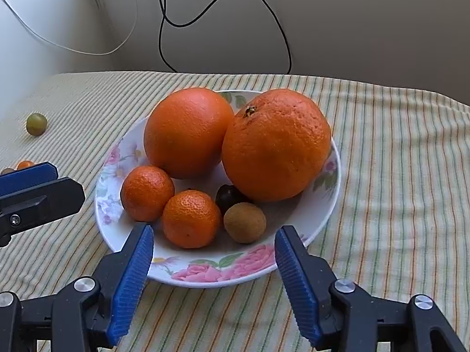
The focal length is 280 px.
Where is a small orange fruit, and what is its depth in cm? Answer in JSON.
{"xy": [146, 189], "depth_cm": 17.6}
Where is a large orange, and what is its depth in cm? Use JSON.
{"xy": [277, 143], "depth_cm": 14.8}
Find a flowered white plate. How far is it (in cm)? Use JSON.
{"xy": [226, 261], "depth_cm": 15.4}
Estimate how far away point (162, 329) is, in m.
0.148
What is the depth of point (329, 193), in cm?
15.9
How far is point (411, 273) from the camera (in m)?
0.134
